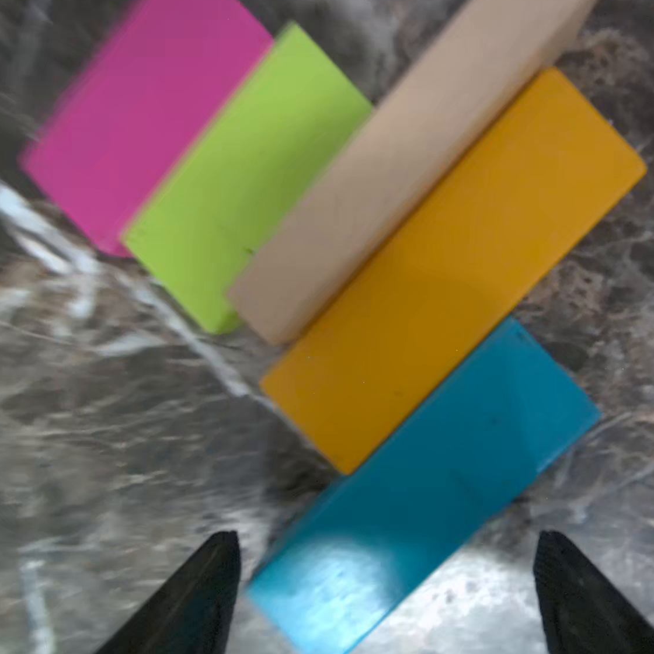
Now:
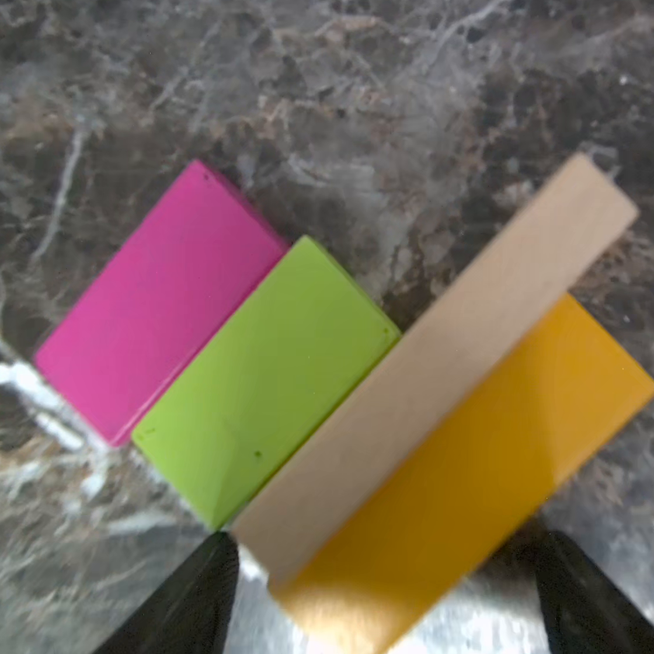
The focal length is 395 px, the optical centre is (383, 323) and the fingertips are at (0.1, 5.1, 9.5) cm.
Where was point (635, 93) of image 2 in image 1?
out of view
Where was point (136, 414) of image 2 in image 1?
[127, 216]
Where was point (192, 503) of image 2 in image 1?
[181, 313]
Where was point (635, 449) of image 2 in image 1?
[614, 255]
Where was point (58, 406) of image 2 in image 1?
[44, 229]
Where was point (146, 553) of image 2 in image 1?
[136, 375]
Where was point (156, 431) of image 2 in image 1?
[146, 235]
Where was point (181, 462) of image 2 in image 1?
[172, 263]
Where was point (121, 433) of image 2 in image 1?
[112, 236]
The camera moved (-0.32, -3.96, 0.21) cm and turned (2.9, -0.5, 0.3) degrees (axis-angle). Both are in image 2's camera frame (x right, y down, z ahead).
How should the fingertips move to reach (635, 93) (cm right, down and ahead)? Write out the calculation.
In image 1: out of view, so can't triangulate
Depth by eye ≈ 9.3 cm
Right of the camera ≈ 6.0 cm
Down from the camera ≈ -5.1 cm
From the fingertips = (right, down, depth) - fingertips = (6.0, -5.1, 9.3) - (0.1, 5.1, 9.5) = (5.9, -10.2, -0.2) cm
Between the fingers? no
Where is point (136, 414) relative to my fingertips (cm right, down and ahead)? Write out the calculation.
In image 1: (127, 216)
Lens distortion: small
With the camera's turn undone = (127, 216) rotated by (-2.9, 0.5, -0.3) degrees = (134, 239)
Shift in y = 239 - 414 = -175 px
Pixels from centre = 239 - 323 = -84 px
Depth = (focal length × move down - pixels from centre × move ahead) / shift = (395 × (-3.96) - (-84) × 0.21) / (-175) = (-1564.2 - (-17.64)) / (-175) = -1546.56 / (-175) = 8.8 cm
Right of the camera = (x - centre x) × depth / focal length = (136 - 383) × 8.8 / 395 = -5.5 cm
Down from the camera = (y - centre y) × depth / focal length = (414 - 323) × 8.8 / 395 = 2.0 cm
From the fingertips = (right, down, depth) - fingertips = (-5.5, 2.0, 8.8) - (0.1, 5.1, 9.5) = (-5.6, -3.1, -0.7) cm
Between the fingers? no
